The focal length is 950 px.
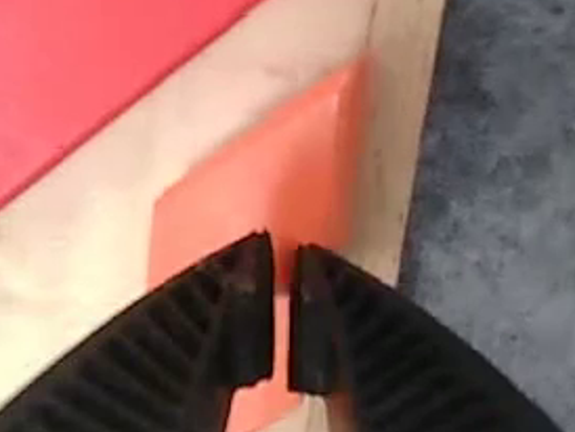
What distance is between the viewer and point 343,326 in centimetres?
11.1

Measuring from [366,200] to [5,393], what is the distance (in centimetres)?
6.6

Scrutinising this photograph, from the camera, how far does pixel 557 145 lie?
13.9cm

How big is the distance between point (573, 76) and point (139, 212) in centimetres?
6.6

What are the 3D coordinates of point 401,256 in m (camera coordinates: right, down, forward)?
(0.018, 0.006, 0.148)

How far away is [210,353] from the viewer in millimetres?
105

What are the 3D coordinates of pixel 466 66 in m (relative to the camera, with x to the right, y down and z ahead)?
(0.026, -0.021, 0.135)

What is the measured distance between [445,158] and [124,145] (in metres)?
0.047

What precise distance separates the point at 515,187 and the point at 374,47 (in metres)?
0.034

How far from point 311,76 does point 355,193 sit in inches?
0.69

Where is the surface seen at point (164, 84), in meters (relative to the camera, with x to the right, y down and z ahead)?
(-0.017, -0.018, 0.132)

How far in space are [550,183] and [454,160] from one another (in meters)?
0.015

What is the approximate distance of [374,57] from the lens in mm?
124

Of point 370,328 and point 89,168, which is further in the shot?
point 89,168

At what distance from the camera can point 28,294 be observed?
14.7cm

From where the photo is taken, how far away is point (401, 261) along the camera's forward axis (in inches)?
5.85

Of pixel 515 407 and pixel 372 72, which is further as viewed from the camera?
pixel 372 72

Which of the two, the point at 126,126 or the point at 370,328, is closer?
the point at 370,328

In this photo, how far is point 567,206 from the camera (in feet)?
0.470

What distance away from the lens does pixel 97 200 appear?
14.0cm

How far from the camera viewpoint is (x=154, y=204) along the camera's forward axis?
14.1 centimetres
